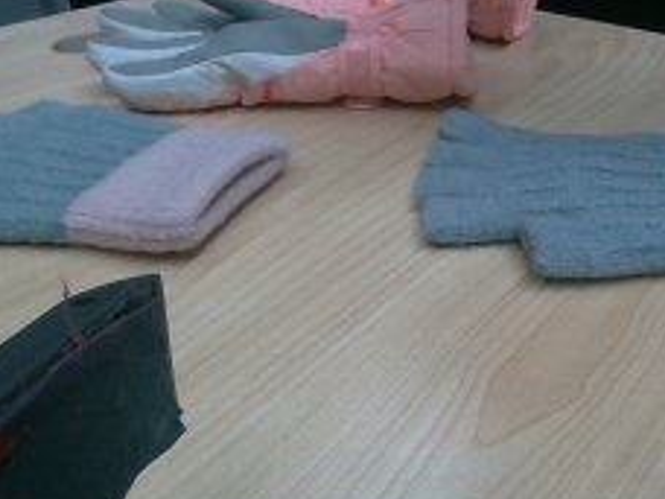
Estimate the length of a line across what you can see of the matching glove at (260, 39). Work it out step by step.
Physical size ≈ 20.2 cm
Edges: (94, 39), (468, 39)
Size in pixels = 468 - 94 = 374 px
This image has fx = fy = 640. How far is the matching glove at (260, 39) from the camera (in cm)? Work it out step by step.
Depth = focal length × physical size / size in pixels = 640 × 20.2 / 374 = 34.6 cm
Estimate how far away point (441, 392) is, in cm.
17.4
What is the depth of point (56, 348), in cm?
7.0
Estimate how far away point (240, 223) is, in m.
0.242
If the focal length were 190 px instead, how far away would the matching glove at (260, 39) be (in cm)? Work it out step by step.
Depth = focal length × physical size / size in pixels = 190 × 20.2 / 374 = 10.3 cm
